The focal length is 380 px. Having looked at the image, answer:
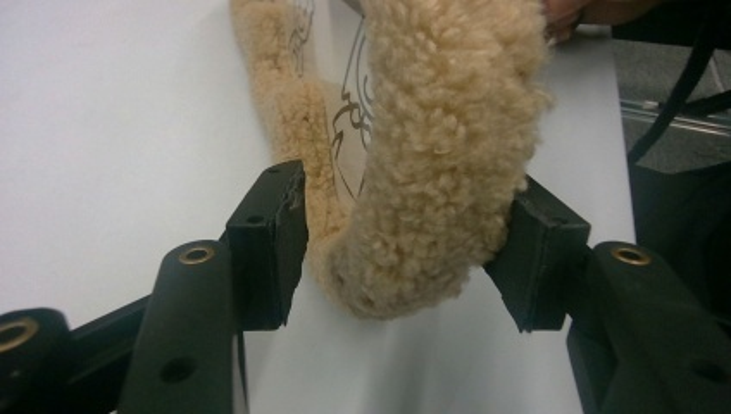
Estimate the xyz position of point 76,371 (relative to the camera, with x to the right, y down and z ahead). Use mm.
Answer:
(-50, 28, 64)

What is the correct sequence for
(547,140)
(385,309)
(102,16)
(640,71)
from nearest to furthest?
(385,309), (547,140), (102,16), (640,71)

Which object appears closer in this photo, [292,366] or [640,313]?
[640,313]

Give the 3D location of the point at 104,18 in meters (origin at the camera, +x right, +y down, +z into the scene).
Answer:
(-0.228, -0.165, 0.324)

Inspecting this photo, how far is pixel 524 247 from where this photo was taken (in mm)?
84

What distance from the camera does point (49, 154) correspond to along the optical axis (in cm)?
21.4

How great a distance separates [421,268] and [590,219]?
0.400 feet

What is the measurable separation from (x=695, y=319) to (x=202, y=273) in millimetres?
85

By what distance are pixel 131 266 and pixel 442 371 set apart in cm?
13.9

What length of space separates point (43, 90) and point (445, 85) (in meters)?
0.304

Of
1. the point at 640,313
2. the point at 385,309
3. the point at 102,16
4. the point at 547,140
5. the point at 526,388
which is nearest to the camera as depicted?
the point at 640,313

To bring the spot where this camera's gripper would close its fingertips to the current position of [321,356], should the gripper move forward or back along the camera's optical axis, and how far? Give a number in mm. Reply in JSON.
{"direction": "forward", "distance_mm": 31}

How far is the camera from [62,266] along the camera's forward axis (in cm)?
16.7

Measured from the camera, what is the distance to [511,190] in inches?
3.43

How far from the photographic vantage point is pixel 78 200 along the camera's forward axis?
0.627ft

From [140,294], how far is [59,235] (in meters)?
0.060

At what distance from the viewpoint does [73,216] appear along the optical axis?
0.185 meters

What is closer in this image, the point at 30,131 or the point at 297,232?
the point at 297,232

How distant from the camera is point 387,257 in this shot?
0.289 feet

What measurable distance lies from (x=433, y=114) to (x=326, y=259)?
6.6 centimetres

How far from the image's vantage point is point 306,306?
15.1 centimetres

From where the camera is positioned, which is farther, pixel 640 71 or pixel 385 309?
pixel 640 71

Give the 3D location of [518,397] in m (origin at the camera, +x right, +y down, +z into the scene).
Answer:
(0.052, 0.065, 0.127)

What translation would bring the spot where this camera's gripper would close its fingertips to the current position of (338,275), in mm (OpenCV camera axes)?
(-13, 25, 2)

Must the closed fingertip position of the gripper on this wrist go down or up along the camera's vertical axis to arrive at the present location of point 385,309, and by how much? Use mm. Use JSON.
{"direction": "down", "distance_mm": 31}

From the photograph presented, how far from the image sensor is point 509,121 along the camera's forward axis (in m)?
0.080

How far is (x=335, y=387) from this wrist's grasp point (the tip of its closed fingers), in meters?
0.074
